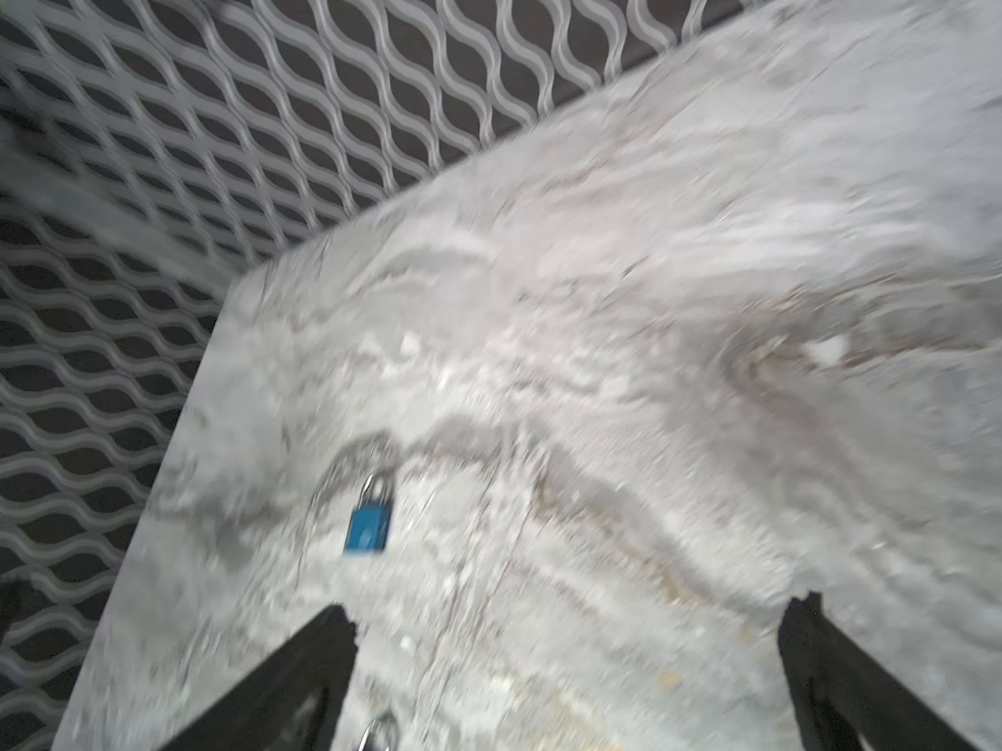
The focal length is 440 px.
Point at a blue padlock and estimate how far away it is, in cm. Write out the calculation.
Pixel: (369, 519)
Edge pixels: (364, 552), (379, 472)
Apparent size = √((379 - 364)² + (552 - 472)²) = 81 px
True size ≈ 6.5 cm
Distance = focal length · true size / apparent size = 440 · 6.5 / 81 = 35.3 cm
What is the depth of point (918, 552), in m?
0.198
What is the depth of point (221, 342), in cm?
66.0
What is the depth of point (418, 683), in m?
0.295
